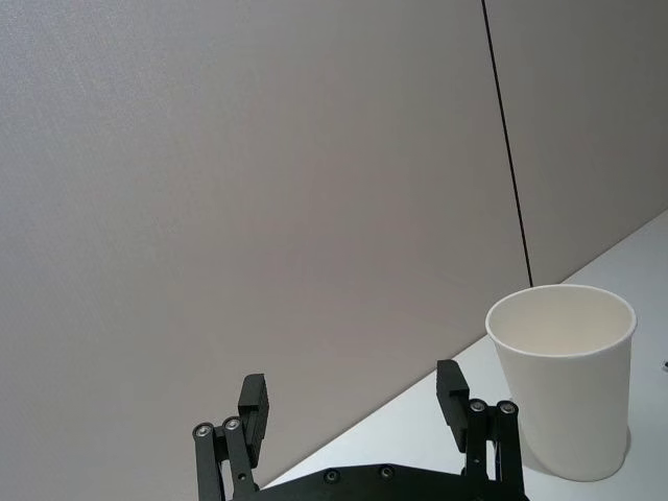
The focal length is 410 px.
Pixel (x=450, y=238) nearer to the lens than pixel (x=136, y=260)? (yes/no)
no
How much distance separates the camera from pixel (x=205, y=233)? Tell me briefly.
The distance between the lens and pixel (x=205, y=233) is 31.2 cm.
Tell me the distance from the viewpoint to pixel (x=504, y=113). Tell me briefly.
From where the picture was taken, pixel (x=504, y=113) is about 45.3 cm away.
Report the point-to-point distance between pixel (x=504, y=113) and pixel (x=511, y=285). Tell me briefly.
The distance separating pixel (x=504, y=113) and pixel (x=511, y=285) is roughly 19.8 cm.
